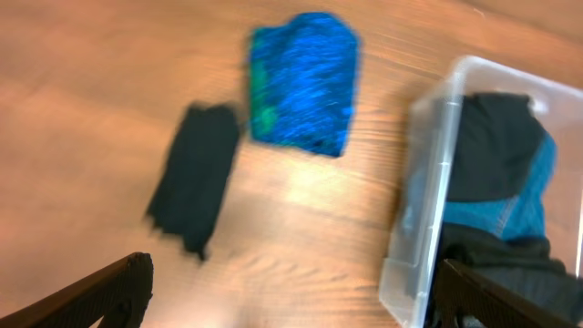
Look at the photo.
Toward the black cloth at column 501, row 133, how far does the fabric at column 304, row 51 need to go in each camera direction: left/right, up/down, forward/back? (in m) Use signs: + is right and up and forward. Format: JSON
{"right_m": 0.275, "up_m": -0.119, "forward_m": -0.015}
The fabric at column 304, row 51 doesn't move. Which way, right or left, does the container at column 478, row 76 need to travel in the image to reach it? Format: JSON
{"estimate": "left"}
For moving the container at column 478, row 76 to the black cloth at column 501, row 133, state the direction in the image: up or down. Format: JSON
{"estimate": "down"}
